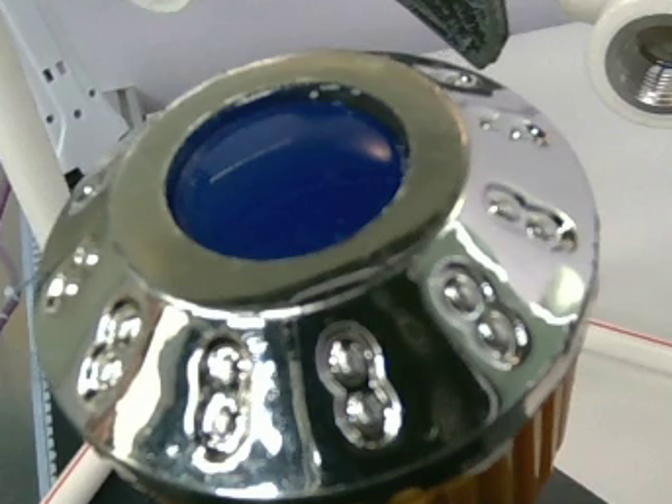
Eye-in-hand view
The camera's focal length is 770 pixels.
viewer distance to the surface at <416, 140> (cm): 7.0
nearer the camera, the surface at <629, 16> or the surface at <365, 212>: surface at <365, 212>
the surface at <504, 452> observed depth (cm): 6.2
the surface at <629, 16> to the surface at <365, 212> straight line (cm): 14.5
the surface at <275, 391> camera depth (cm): 6.0
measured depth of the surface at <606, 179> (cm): 72.6
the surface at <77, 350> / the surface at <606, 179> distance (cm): 72.0
